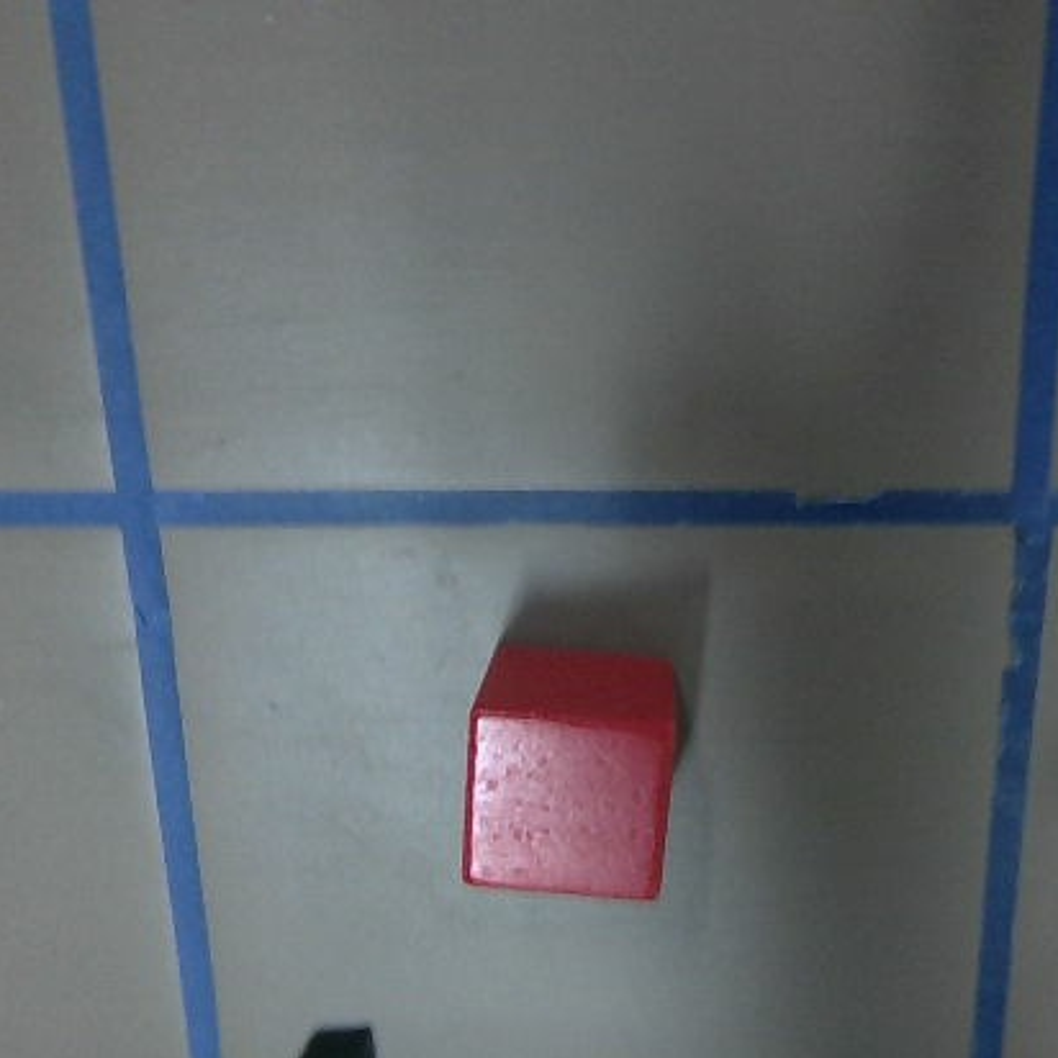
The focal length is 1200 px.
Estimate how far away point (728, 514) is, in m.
0.337
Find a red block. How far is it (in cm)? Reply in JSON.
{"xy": [571, 756], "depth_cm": 30.1}
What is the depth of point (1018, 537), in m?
0.339
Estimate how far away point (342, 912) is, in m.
0.386
